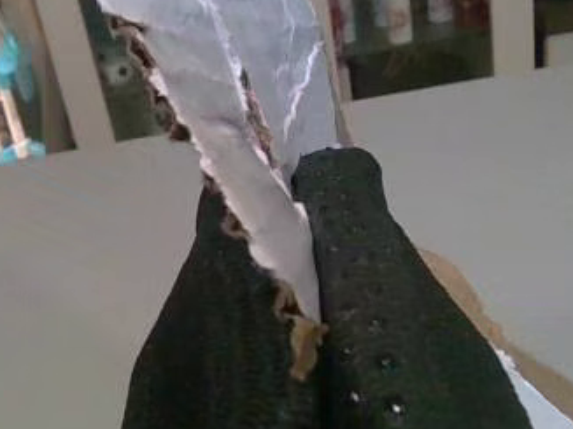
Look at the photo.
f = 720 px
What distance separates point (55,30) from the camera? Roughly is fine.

approx. 36 inches

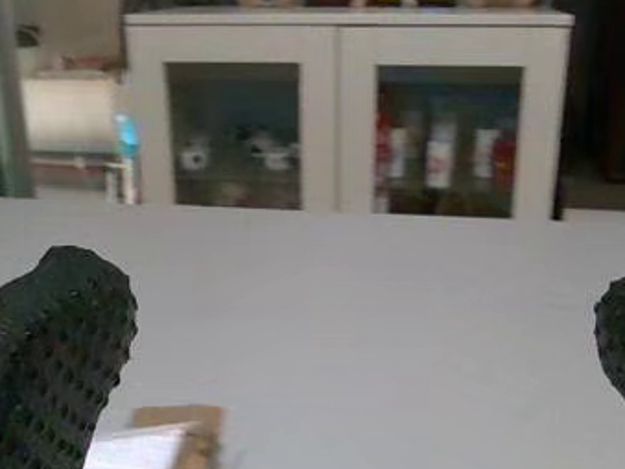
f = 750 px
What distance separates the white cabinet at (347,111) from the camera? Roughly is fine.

approx. 45 inches

